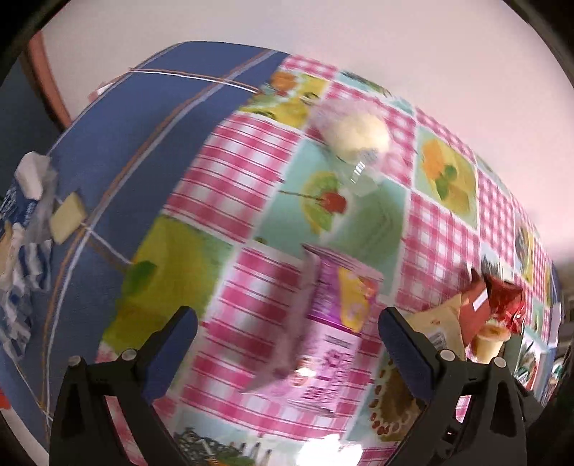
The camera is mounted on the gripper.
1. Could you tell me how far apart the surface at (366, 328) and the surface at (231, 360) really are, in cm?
About 9.9cm.
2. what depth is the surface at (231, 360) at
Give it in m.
Close to 0.128m.
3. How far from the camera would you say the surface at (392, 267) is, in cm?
About 16.7cm from the camera.
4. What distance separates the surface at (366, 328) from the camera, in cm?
It's roughly 14.8cm from the lens.
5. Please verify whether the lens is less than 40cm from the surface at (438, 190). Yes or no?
yes
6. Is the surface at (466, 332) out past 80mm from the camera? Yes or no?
yes
